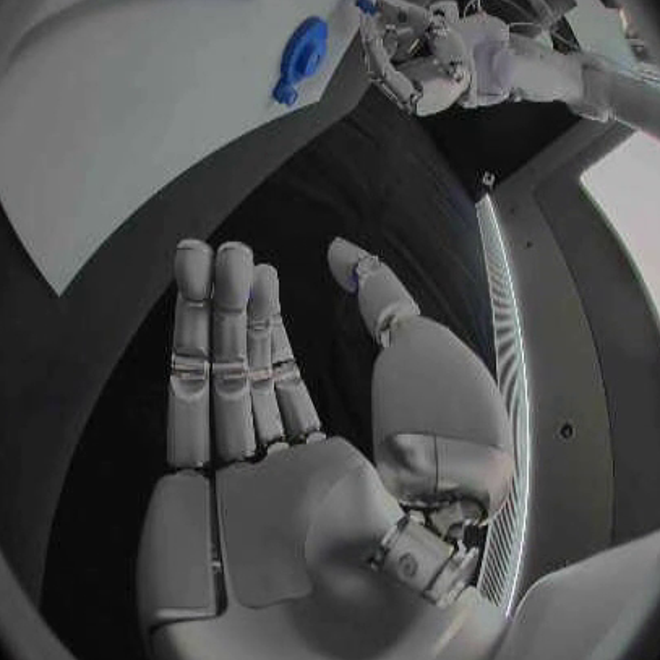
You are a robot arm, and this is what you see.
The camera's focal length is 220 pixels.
Pixel [158, 140] is how far from the camera? Reply in plain English.
0.09 metres or so.
Estimate the distance between the camera and pixel [482, 278]. Reply in plain English.
Estimated at 1.56 metres.
I need to know: is pixel [471, 320] over 2 metres from the camera? (yes/no)
no
Which is nearest the camera out of pixel [427, 284] and pixel [458, 232]? Reply in plain English.
Pixel [427, 284] sits closer.
Where along the depth axis is pixel [495, 339], counting from the camera? Reply in plain English.
1.32 metres from the camera.
